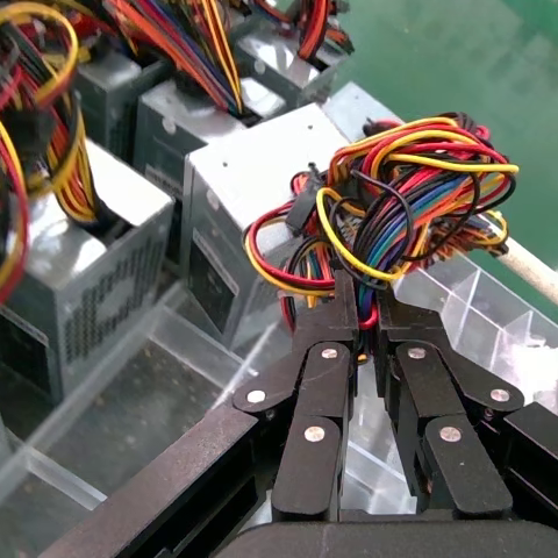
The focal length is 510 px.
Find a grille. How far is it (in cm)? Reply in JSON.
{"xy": [91, 324], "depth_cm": 28.7}
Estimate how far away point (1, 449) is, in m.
0.270
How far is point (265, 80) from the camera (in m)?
0.412
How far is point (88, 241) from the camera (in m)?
0.249
